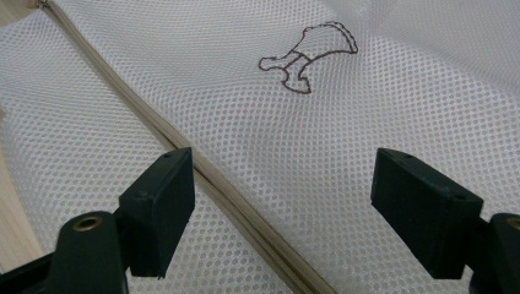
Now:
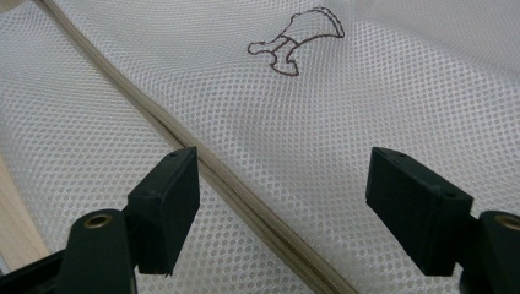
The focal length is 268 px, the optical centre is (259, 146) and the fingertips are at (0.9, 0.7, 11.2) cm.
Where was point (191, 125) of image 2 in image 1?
[200, 144]
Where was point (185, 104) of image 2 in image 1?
[195, 122]
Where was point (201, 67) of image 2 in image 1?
[212, 84]
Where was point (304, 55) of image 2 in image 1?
[317, 72]
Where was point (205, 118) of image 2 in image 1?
[215, 137]
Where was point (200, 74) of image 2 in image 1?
[210, 90]
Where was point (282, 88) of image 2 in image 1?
[294, 107]
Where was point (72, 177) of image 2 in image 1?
[70, 183]
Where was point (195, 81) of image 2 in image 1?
[205, 98]
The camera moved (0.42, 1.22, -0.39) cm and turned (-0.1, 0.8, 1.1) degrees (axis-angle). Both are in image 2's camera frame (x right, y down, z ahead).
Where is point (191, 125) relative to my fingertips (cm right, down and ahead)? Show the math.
Match in image 1: (200, 144)
Lens distortion: small
Corrected for the turn = (200, 144) rotated by (0.1, -0.8, -1.1) degrees = (196, 145)
Shift in y = 145 - 125 = 20 px
Pixels from centre = 145 - 146 = -1 px
Depth = (focal length * move down - pixels from centre * move ahead) / shift = (268 * 1.22 - (-1) * (-0.39)) / 20 = (326.96 - 0.39) / 20 = 326.57 / 20 = 16.3 cm
Right of the camera = (x - centre x) * depth / focal length = (191 - 259) * 16.3 / 268 = -4.1 cm
Down from the camera = (y - centre y) * depth / focal length = (125 - 146) * 16.3 / 268 = -1.3 cm
Offset = (right, down, depth) - fingertips = (-4.1, -1.3, 16.3) - (0.9, 0.7, 11.2) = (-5.0, -2.0, 5.1) cm
Between the fingers? no
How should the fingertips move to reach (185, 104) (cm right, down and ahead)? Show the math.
Match in image 1: (195, 122)
Lens distortion: small
Corrected for the turn = (195, 122) rotated by (0.1, -0.8, -1.1) degrees = (191, 123)
Shift in y = 123 - 104 = 19 px
Pixels from centre = 123 - 146 = -23 px
Depth = (focal length * move down - pixels from centre * move ahead) / shift = (268 * 1.22 - (-23) * (-0.39)) / 19 = (326.96 - 8.97) / 19 = 317.99 / 19 = 16.7 cm
Right of the camera = (x - centre x) * depth / focal length = (185 - 259) * 16.7 / 268 = -4.6 cm
Down from the camera = (y - centre y) * depth / focal length = (104 - 146) * 16.7 / 268 = -2.6 cm
Offset = (right, down, depth) - fingertips = (-4.6, -2.6, 16.7) - (0.9, 0.7, 11.2) = (-5.5, -3.3, 5.5) cm
Between the fingers? no
